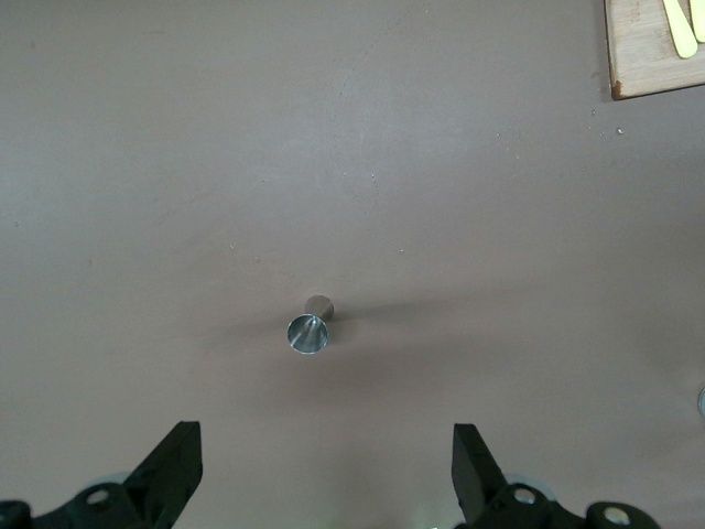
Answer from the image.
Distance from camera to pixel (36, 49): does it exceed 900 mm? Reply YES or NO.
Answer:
NO
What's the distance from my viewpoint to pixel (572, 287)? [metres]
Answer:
Roughly 0.589 m
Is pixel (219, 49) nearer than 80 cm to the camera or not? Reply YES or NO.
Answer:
YES
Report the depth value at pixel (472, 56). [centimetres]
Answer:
Roughly 54.4 cm
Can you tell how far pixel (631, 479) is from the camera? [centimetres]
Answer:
Roughly 63.2 cm
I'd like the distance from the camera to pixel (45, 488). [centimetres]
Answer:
Roughly 66.5 cm
